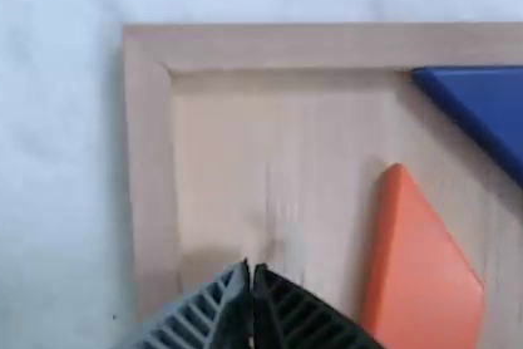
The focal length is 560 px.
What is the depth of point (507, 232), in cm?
13.7
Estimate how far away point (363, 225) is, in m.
0.133
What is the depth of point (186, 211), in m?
0.127
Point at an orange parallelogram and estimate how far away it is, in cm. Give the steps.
Position in the image: (424, 301)
Edges: (369, 283), (482, 299)
Span in pixels = sqrt((482 - 369)^2 + (299 - 283)^2) = 114 px
Real span ≈ 2.6 cm
Distance from the camera = focal length * real span / span in pixels = 560 * 2.6 / 114 = 12.8 cm
